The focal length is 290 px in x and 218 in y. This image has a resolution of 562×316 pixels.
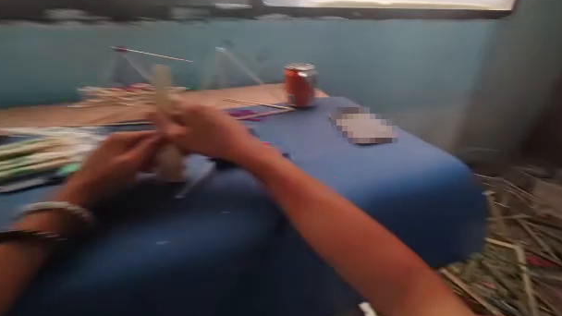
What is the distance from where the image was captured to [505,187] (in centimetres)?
111.0

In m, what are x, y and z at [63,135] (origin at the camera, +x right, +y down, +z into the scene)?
(-0.297, -0.050, 0.518)

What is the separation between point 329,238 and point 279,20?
0.734 metres

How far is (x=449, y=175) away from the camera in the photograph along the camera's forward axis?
0.348 metres

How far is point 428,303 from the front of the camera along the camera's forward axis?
0.728 ft

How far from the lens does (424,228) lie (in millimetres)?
344

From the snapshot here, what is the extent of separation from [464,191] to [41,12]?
912 millimetres

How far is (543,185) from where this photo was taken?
121.7cm

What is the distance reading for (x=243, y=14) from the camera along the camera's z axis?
709mm

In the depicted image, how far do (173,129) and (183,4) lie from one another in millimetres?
510

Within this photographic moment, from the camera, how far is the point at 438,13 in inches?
32.90

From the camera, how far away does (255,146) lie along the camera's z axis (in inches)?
13.90

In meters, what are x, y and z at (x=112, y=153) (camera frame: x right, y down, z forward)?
(-0.172, -0.010, 0.378)

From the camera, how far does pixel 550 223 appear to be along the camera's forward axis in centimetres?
109.2

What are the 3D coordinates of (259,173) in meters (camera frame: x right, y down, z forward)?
(-0.019, 0.021, 0.335)

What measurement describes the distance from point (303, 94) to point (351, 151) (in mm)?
233
